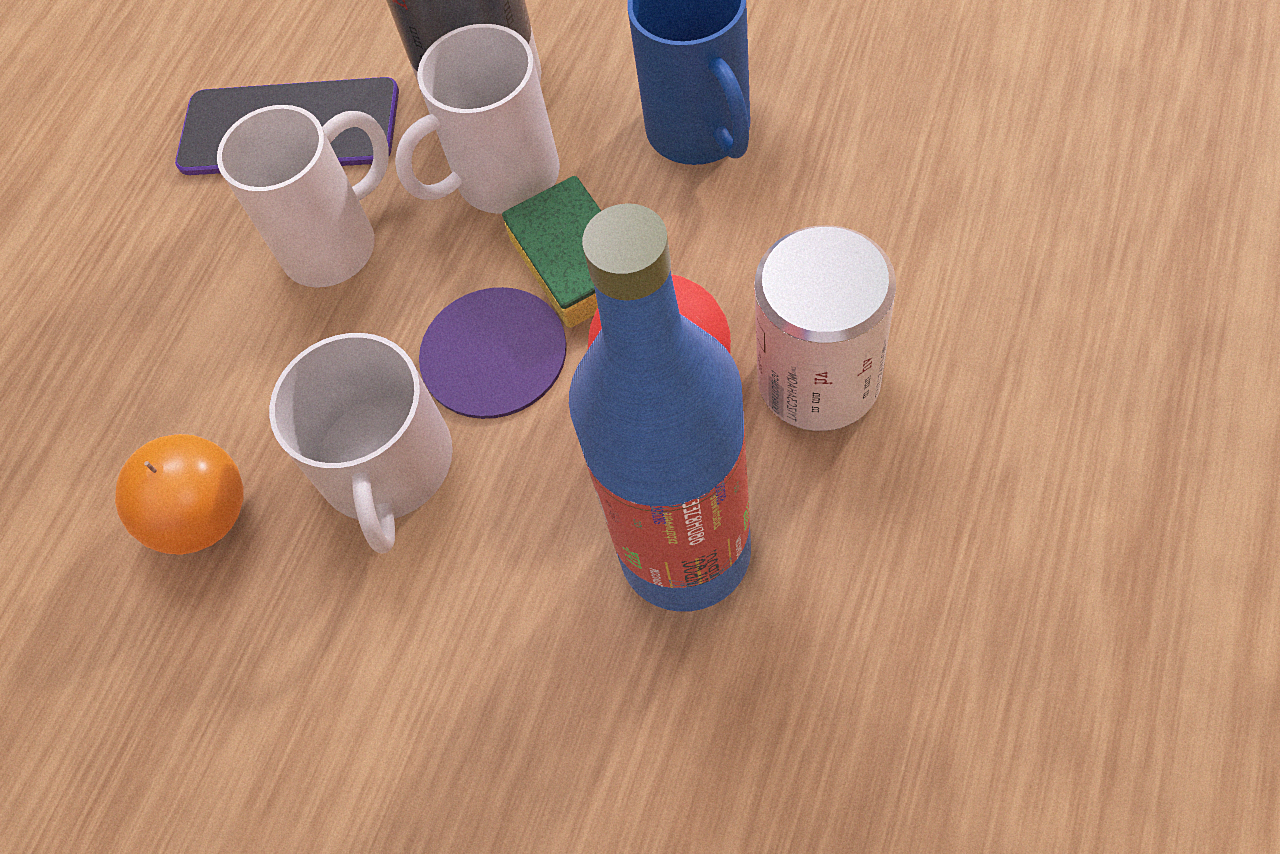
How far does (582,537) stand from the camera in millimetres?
699

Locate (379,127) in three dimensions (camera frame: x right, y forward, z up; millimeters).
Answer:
(-167, 772, 192)

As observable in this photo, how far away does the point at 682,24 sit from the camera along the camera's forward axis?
0.793 meters

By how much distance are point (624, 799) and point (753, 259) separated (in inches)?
13.59

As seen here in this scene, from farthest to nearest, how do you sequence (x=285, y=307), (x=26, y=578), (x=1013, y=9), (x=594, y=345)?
1. (x=1013, y=9)
2. (x=285, y=307)
3. (x=26, y=578)
4. (x=594, y=345)

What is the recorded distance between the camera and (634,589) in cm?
67.9

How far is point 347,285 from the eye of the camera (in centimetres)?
79.9

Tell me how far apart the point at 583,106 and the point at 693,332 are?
1.343ft

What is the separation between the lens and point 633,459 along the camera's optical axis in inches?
19.88

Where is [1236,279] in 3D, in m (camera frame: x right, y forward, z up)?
(0.363, 0.732, 0.090)

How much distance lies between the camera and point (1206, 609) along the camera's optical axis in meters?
0.643

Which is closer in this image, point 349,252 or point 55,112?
point 349,252

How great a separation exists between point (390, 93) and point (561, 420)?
11.66 inches

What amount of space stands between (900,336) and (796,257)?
12.9cm

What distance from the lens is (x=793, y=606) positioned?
0.668m

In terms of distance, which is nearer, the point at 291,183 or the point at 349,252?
the point at 291,183

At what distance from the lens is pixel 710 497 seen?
54.7cm

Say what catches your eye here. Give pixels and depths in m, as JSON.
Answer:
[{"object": "sponge", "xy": [557, 246], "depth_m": 0.760}]
